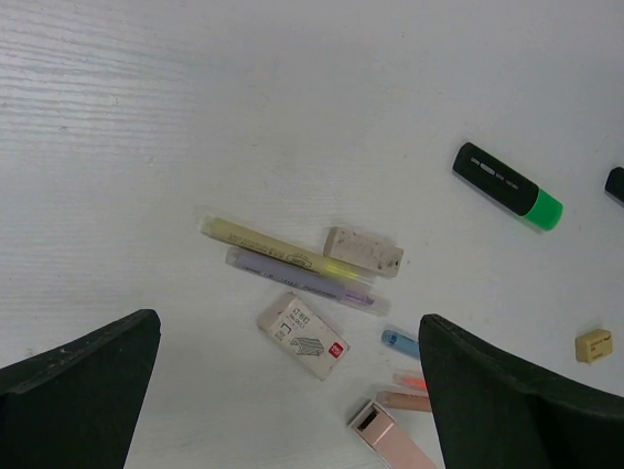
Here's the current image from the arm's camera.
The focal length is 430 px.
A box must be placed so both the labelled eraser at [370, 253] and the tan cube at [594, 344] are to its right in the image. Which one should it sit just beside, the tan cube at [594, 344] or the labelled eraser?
the labelled eraser
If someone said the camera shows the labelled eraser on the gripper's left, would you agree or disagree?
disagree
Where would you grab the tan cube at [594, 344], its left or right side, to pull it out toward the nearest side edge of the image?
right
